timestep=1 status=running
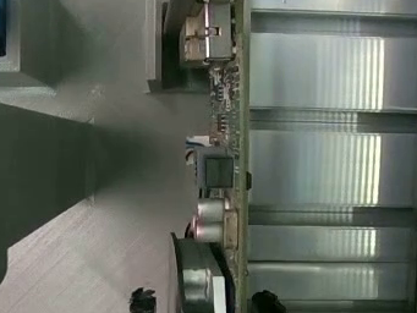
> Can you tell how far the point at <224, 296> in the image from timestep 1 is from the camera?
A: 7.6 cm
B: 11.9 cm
B
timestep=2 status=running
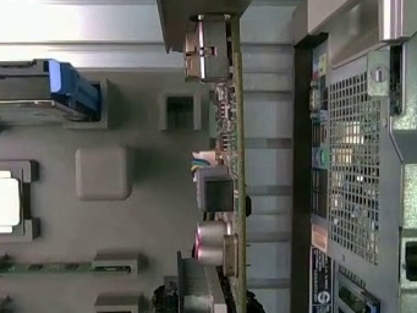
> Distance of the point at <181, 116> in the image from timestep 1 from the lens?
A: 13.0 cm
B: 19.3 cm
B
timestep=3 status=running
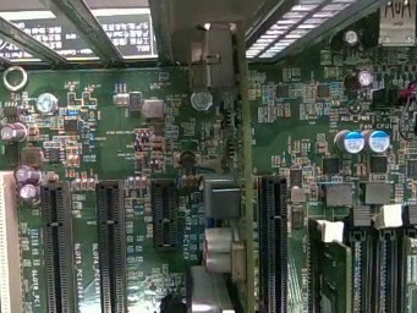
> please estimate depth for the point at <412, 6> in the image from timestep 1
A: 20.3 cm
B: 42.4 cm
A
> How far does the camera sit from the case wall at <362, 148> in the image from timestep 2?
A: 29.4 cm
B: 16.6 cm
A
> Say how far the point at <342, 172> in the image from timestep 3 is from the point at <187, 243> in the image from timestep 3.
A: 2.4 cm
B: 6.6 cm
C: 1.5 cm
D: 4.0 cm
B
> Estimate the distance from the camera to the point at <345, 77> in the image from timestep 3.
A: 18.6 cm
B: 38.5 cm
A
